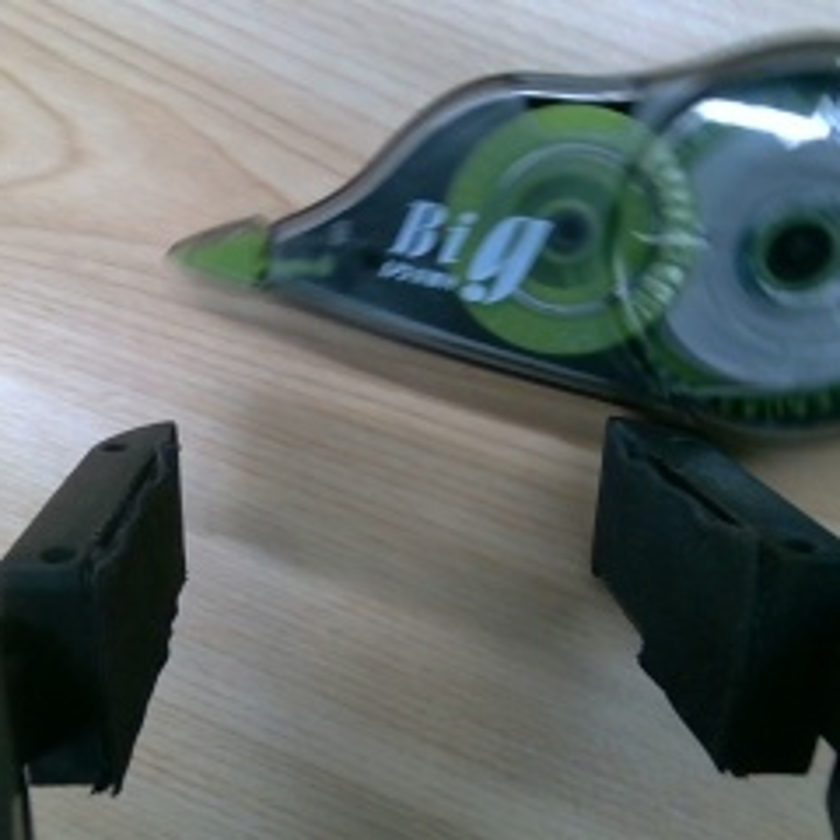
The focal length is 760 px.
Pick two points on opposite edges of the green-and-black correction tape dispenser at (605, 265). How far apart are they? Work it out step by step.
Real size ≈ 3.5 cm
Edges: (583, 77), (621, 400)
Size in the image = √((621 − 583)² + (400 − 77)²) = 325 px
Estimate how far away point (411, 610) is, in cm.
11.8
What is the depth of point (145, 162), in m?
0.116
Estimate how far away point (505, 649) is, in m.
0.117
